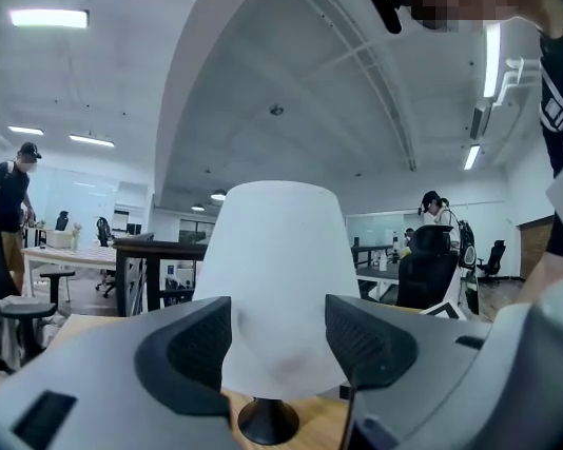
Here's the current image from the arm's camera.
Prompt: Work out how far the surface at (254, 173) is from the camera's viewpoint. In meters, please. Roughly is fine. Format: JSON
Response: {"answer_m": 5.7}

Prompt: delta depth the surface at (338, 162) vs the surface at (372, 85), in meters? Roughly is fine. Format: JSON
Response: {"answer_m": 3.0}

Prompt: Which is closer to the camera if you compare the surface at (294, 91) and the surface at (178, 89)? Format: JSON
Response: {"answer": "surface at (178, 89)"}

